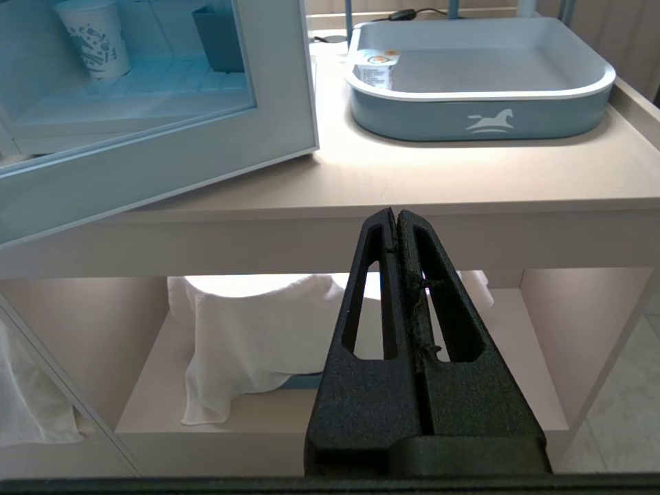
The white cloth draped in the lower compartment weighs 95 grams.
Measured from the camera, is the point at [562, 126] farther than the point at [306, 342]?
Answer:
No
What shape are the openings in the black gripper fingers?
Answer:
The openings are elongated and taper towards the fingertips.
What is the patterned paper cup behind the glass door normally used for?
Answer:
It is normally used for holding drinks.
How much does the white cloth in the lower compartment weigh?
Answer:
The white cloth weighs 95 grams.
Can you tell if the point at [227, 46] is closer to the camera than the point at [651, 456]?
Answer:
Yes
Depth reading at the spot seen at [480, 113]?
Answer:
51.8 centimeters
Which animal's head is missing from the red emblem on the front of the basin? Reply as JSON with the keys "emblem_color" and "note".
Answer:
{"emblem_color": "white", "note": "The emblem is white, not red, and it shows a whole horse with its head."}
